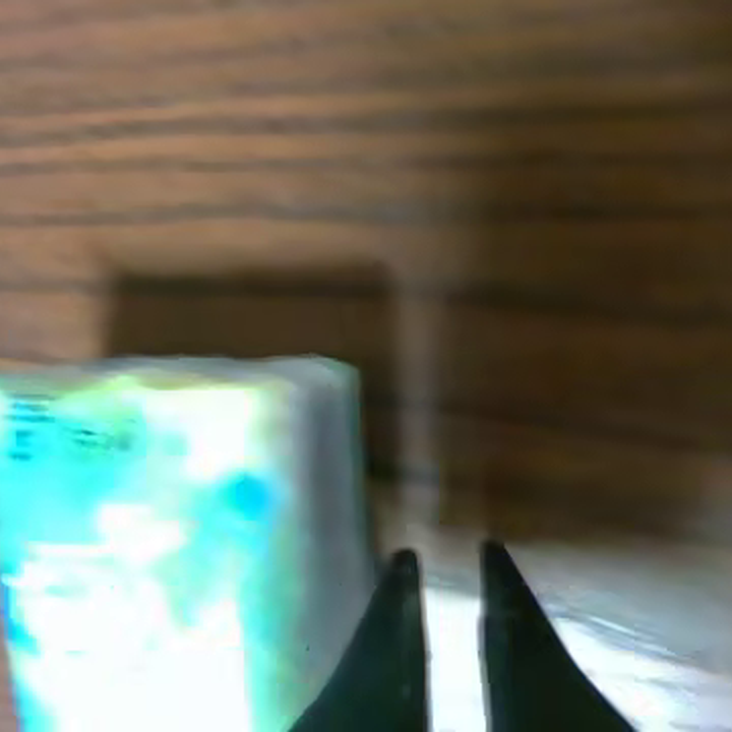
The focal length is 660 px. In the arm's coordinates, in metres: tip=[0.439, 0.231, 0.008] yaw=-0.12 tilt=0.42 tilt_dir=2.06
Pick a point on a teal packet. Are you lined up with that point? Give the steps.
Teal packet: pixel (175, 470)
Going straight down, the gripper lands at: (454, 565)
Gap right in the image ≈ -0.029 m
Gap up in the image ≈ 0.023 m
Image right, in the arm's axes = (cos(yaw), sin(yaw)) = (cos(-0.12), sin(-0.12)) = (0.993, -0.120)
Image up, in the arm's axes = (-sin(yaw), cos(yaw)) = (0.120, 0.993)
Move = gap right · image right + gap up · image up = -0.029 · (0.993, -0.120) + 0.023 · (0.120, 0.993) = (-0.026, 0.026) m
Target = tip + move = (0.439, 0.231) + (-0.026, 0.026) = (0.413, 0.257) m
Distance to move = √((-0.026)² + 0.026²) = 0.037 m
Lined up (within 0.02 m)? 0.037 ≥ 0.02, so no
